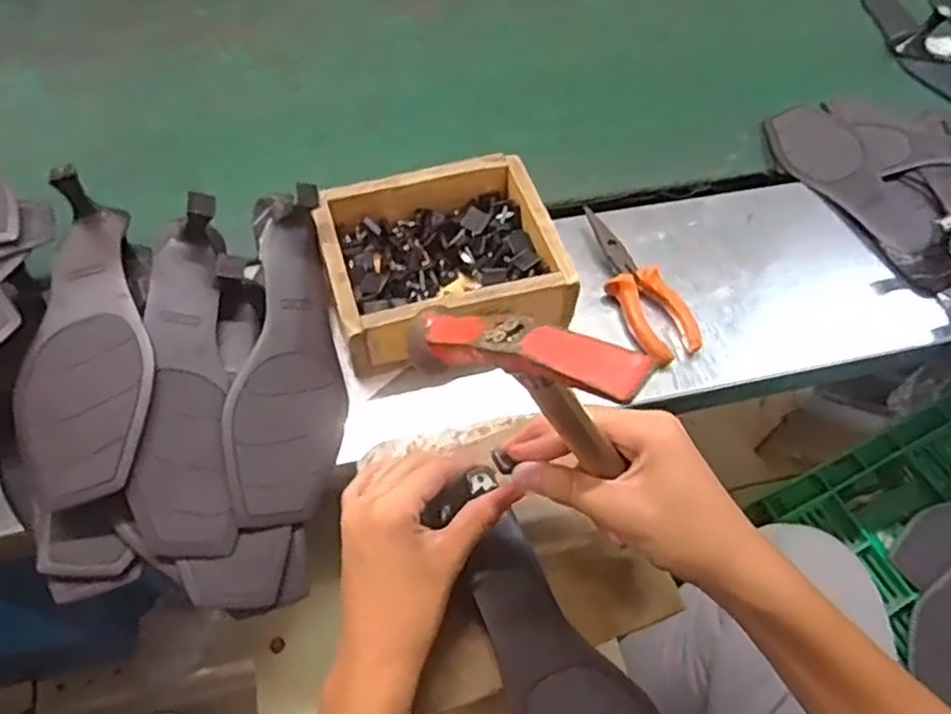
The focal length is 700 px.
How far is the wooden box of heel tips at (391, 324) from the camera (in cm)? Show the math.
Edges: (331, 293), (560, 235)
Actual size across the view ≈ 19.0 cm
Apparent size = √((560 − 331)² + (293 − 235)²) = 236 px
Depth = focal length × actual size / apparent size = 700 × 19.0 / 236 = 56.4 cm
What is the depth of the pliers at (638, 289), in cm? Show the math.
Edges: (584, 212), (674, 357)
Actual size across the view ≈ 14.6 cm
Apparent size = √((674 − 584)² + (357 − 212)²) = 171 px
Depth = focal length × actual size / apparent size = 700 × 14.6 / 171 = 59.8 cm
